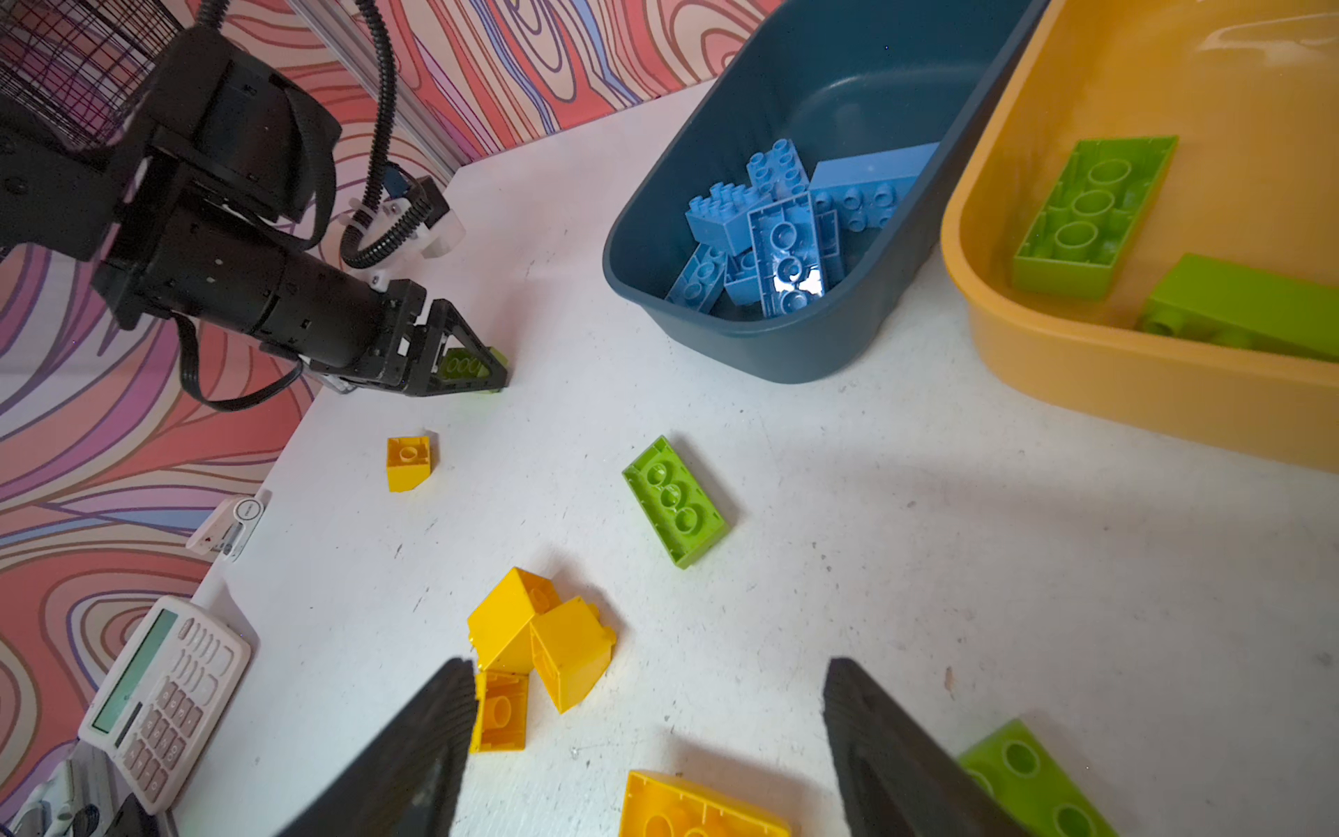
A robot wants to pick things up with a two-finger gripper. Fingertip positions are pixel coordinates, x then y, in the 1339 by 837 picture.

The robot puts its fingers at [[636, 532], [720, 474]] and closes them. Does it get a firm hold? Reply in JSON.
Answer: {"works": true}

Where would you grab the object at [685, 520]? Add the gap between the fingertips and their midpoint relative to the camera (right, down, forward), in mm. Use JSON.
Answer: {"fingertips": [[642, 536], [716, 468]], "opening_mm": 53, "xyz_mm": [20, 43, 253]}

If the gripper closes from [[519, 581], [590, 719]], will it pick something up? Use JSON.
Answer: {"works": true}

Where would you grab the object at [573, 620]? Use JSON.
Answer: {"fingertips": [[517, 769], [562, 568]]}

